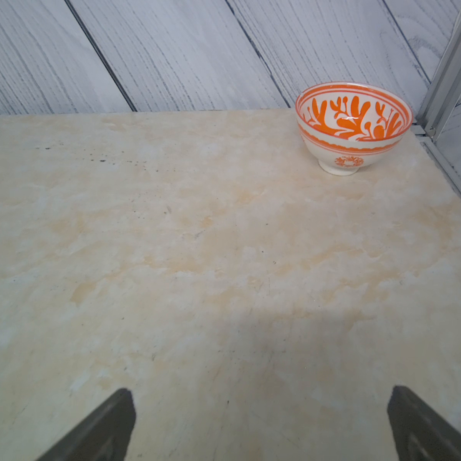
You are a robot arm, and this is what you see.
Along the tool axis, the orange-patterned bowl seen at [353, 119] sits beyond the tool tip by 267 millimeters.
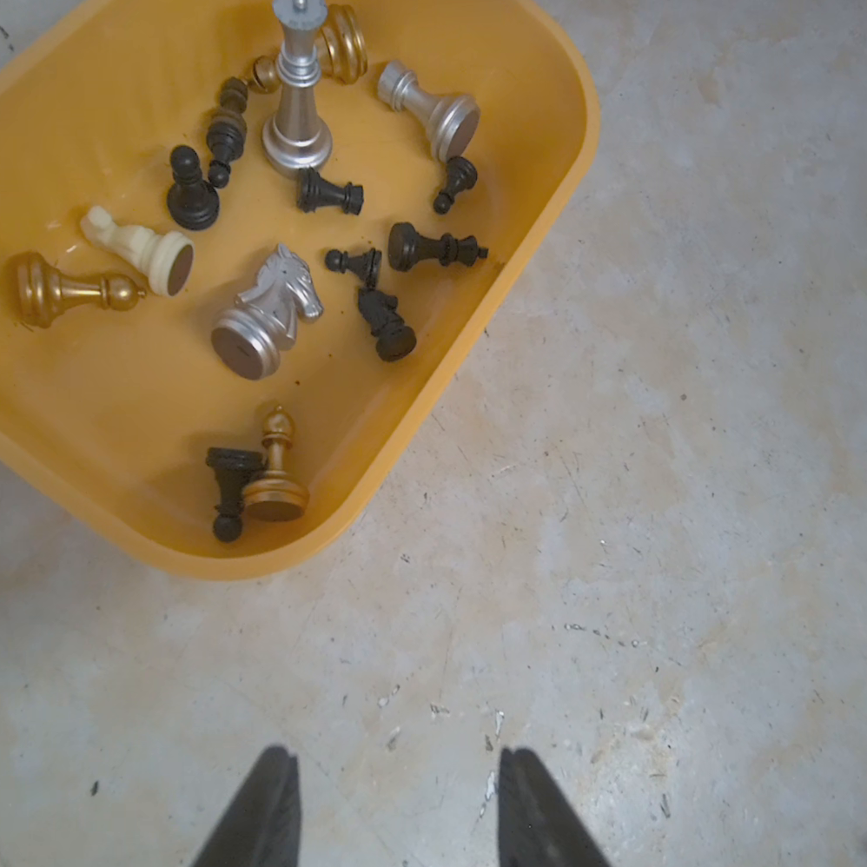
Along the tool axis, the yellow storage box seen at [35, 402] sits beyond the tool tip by 135 millimeters.
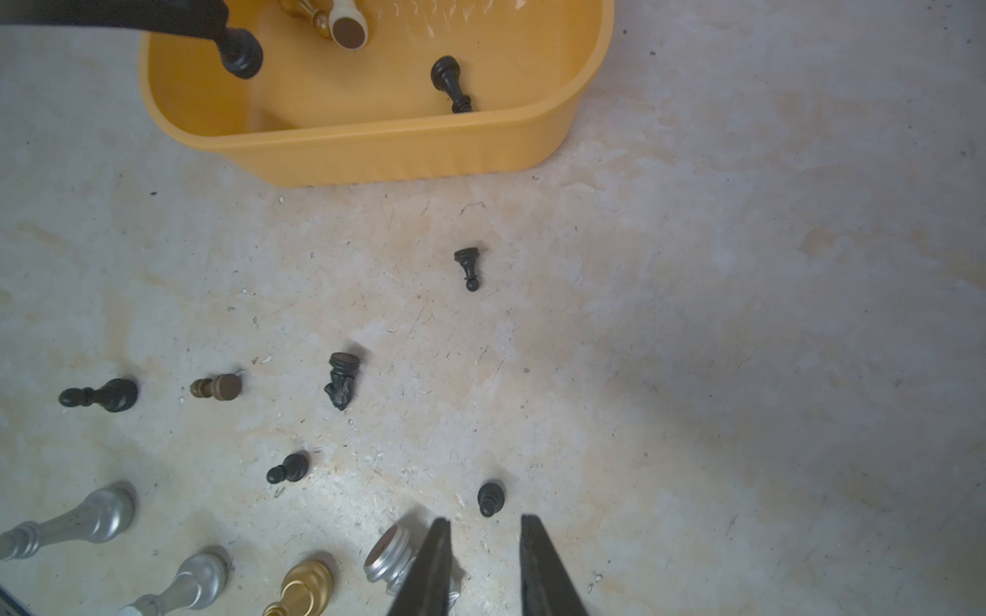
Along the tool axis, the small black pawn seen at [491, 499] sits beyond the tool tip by 69 millimeters.
